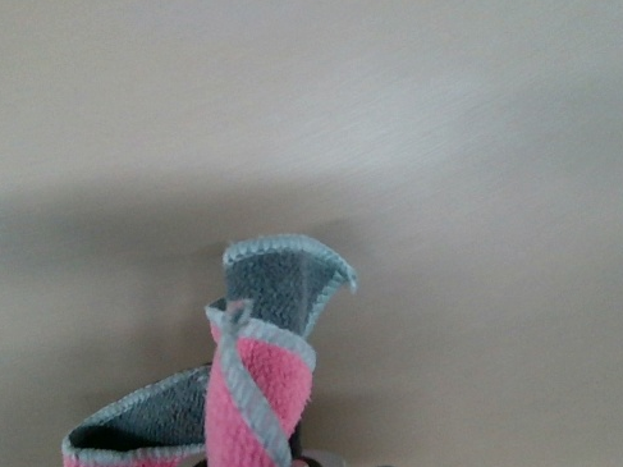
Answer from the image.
The point at x=353, y=152 is how far from the camera, in centimetres? Number only.
16.7

Is the point at x=85, y=186 less than 40 cm from the camera? (Y/N)
Y.

Point to the cloth.
x=256, y=417

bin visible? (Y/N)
N.

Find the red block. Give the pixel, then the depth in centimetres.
Not in frame.

